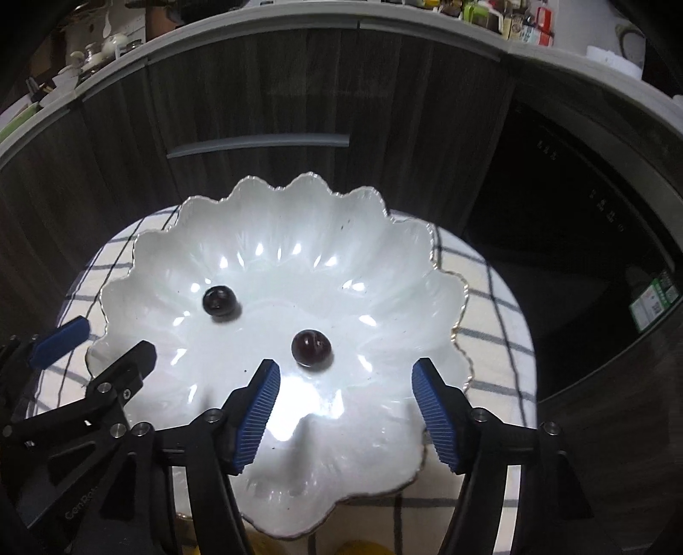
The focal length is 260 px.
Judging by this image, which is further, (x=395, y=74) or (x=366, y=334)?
(x=395, y=74)

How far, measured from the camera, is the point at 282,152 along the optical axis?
652 millimetres

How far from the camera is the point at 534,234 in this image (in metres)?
0.450

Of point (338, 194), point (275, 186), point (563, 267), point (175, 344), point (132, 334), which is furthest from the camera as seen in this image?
point (275, 186)

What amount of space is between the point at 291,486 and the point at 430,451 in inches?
4.14

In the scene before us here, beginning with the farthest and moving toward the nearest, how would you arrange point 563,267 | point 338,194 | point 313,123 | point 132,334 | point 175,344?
point 313,123, point 563,267, point 338,194, point 175,344, point 132,334

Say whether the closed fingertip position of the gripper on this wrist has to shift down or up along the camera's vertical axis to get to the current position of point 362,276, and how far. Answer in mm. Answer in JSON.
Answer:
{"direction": "up", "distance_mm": 54}

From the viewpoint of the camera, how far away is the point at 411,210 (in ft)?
2.631

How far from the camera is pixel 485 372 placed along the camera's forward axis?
0.207 metres

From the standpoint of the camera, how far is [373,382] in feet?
0.619

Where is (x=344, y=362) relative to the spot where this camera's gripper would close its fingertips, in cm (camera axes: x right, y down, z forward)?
(-0.2, 1.7, 7.3)

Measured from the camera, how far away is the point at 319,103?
0.538m

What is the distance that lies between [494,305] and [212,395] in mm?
281

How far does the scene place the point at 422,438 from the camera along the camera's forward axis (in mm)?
120

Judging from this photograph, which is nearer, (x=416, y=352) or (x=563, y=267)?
(x=416, y=352)

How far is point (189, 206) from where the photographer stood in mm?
219

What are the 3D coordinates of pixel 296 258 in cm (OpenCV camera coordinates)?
(-5.0, -3.6, 25.8)

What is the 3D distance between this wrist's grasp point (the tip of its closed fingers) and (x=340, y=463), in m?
0.070

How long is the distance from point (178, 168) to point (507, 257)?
1.249 m

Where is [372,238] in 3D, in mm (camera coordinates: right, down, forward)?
(25, -51, 236)

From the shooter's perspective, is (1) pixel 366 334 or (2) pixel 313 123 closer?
(1) pixel 366 334

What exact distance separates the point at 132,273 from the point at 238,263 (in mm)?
109

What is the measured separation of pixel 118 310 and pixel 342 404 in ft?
0.663

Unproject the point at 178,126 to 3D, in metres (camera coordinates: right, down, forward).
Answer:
(-0.496, -0.500, 0.544)

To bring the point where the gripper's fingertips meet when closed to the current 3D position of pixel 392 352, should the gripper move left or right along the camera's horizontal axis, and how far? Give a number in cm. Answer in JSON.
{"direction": "right", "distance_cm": 3.4}

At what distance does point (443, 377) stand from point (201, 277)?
230 millimetres

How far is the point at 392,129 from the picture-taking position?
0.591m
